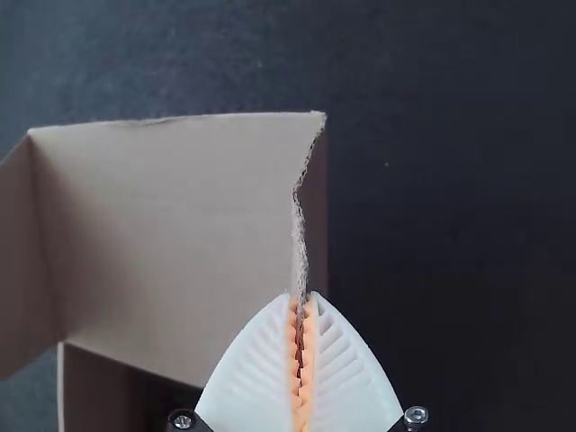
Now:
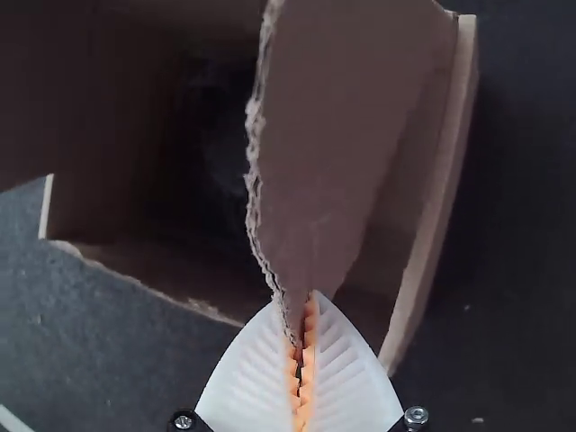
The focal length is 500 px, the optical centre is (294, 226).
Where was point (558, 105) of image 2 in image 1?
[458, 403]
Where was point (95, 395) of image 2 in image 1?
out of view
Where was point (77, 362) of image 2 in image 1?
out of view
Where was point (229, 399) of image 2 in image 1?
moved
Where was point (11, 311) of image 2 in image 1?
out of view
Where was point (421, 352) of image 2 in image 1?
out of view
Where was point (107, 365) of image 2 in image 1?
out of view
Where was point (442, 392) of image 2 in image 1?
out of view
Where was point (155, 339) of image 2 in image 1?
out of view
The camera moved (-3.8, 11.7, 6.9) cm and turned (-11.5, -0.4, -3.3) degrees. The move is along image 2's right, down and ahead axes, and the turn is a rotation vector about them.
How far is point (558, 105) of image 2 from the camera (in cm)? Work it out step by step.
In image 1: (458, 403)
Lens distortion: too large to triangulate
Estimated depth ≈ 20.9 cm
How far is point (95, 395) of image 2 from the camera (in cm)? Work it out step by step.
In image 1: out of view, so can't triangulate
Estimated depth ≈ 31.8 cm
